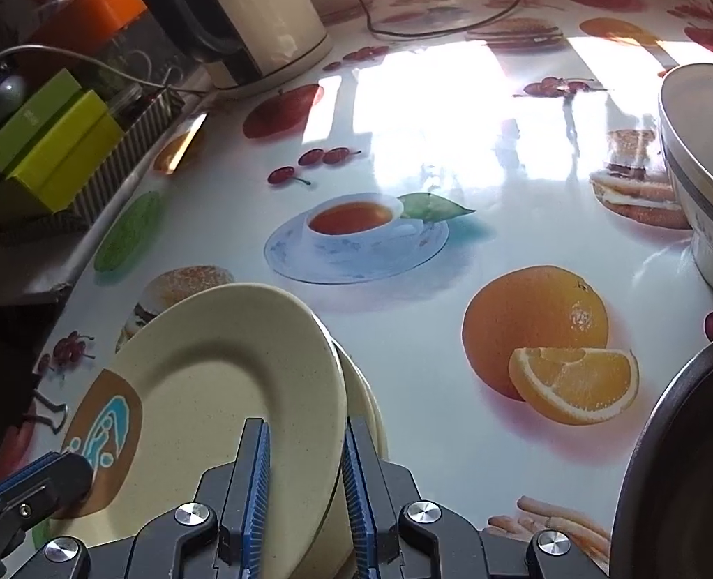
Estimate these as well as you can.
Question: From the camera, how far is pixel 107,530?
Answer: 12.6 cm

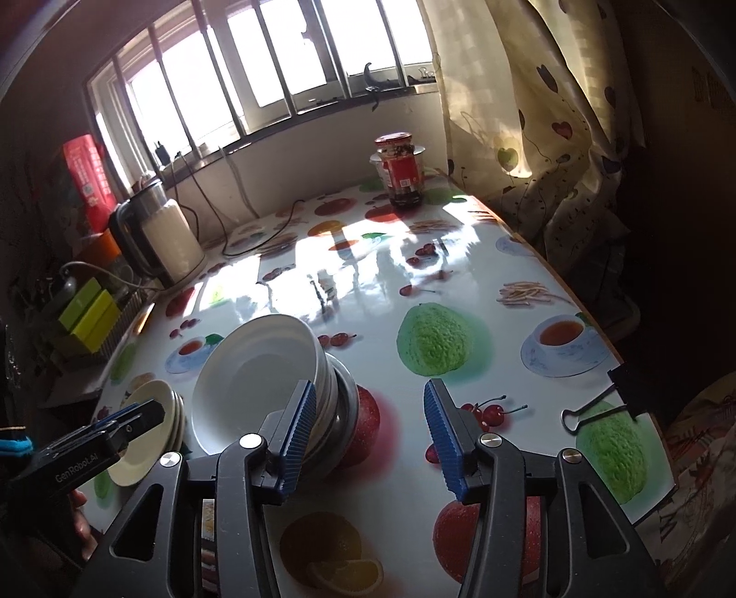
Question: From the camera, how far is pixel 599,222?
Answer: 41.3 cm

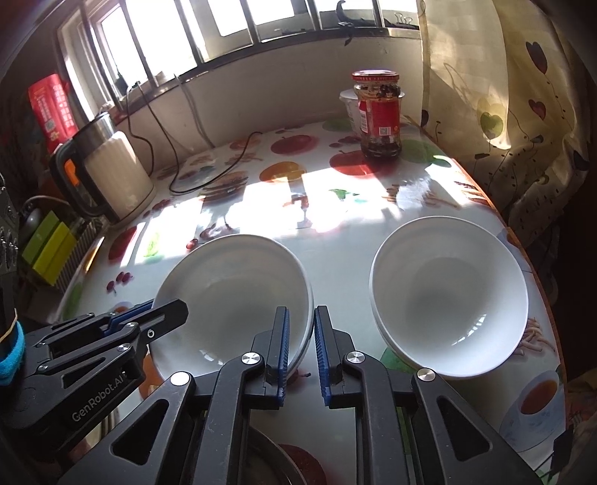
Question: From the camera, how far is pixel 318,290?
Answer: 20.0 cm

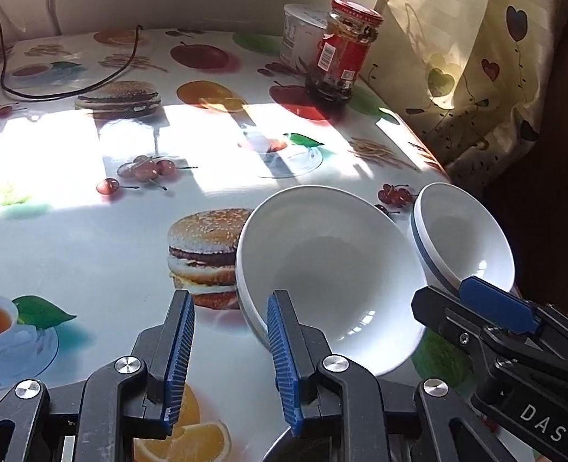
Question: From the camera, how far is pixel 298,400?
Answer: 7.3 cm

